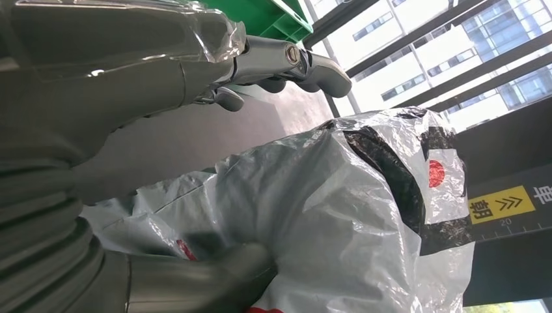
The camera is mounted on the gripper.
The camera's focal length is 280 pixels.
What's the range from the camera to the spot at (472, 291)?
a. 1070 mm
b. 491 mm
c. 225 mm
c
